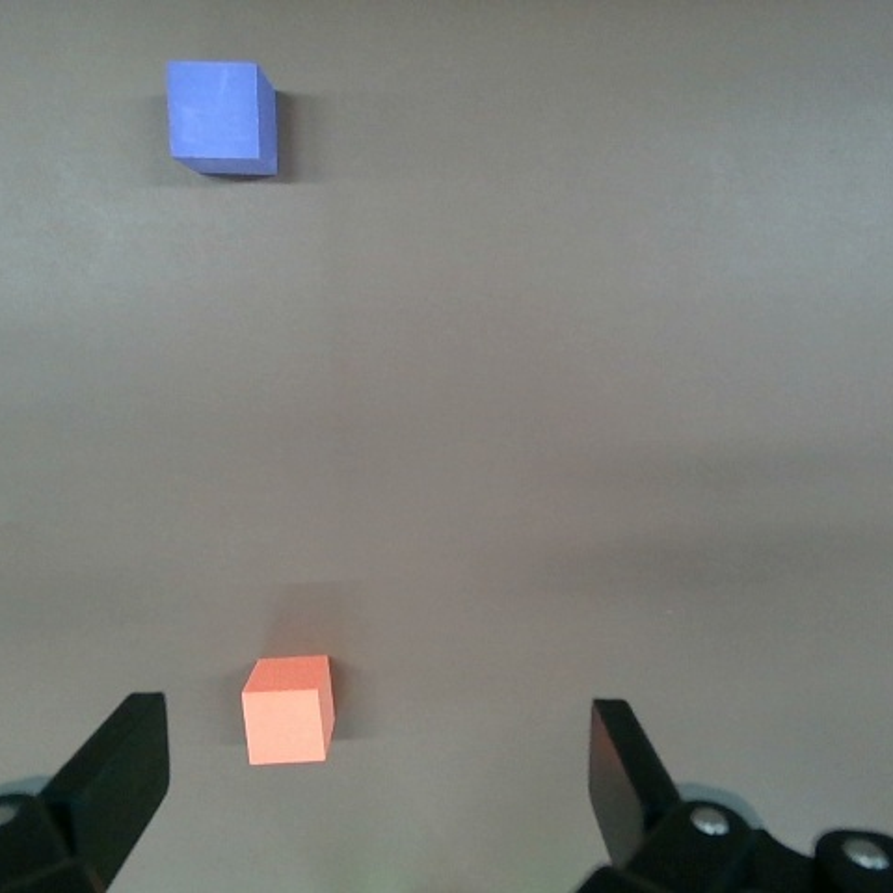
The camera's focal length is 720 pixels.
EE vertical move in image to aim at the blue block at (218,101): up
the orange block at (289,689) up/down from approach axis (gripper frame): down by 174mm
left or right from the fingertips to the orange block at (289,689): left
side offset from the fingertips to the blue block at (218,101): left by 128mm
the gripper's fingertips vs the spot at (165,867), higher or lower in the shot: higher
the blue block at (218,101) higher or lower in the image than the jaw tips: higher
